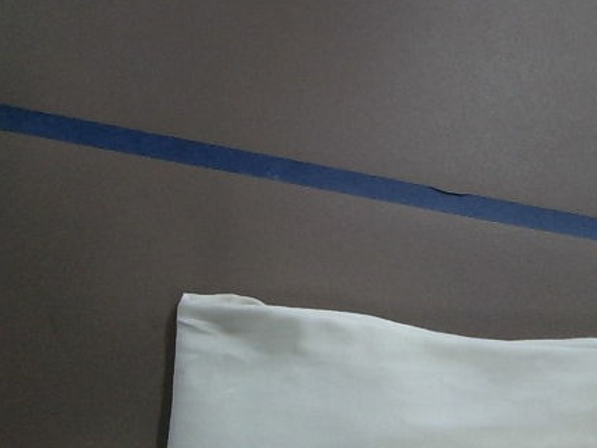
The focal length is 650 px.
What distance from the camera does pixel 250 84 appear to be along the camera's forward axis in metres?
0.261

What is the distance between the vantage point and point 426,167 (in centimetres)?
26.0

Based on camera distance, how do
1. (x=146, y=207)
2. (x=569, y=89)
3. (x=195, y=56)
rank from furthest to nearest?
(x=569, y=89)
(x=195, y=56)
(x=146, y=207)

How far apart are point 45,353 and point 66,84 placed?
10.0 cm

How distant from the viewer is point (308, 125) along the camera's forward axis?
259 mm

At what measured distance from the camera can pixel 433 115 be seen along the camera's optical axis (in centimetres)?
26.8

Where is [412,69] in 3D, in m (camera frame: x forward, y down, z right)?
(0.274, -0.066, 0.048)

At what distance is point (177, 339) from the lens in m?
0.224

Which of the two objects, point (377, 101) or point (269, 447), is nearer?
point (269, 447)

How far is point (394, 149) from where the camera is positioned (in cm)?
26.1

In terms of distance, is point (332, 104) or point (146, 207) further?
point (332, 104)

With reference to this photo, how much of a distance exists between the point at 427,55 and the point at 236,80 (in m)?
0.083

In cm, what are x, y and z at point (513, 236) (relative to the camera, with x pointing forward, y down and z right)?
(25.6, 0.5, 8.5)

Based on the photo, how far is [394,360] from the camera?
0.230 m

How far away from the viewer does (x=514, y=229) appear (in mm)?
257

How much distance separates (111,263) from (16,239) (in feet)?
0.109

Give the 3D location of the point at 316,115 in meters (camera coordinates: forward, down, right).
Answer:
(0.261, -0.043, 0.007)

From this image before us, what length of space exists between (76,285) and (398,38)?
163 millimetres

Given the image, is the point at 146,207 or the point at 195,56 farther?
the point at 195,56

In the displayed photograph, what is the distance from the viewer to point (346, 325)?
0.232m

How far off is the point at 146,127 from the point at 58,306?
0.239 feet

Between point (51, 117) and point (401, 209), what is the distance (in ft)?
0.446

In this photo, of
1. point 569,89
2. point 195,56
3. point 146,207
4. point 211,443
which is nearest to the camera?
point 211,443
